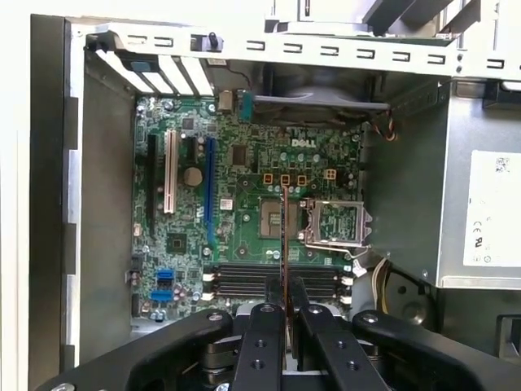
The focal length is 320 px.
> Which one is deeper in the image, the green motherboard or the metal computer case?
The green motherboard.
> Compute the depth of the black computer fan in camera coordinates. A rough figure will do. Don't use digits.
Two hundred twelve millimetres.
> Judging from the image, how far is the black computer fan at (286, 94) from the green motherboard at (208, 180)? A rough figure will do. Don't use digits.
One hundred fifty-eight millimetres.
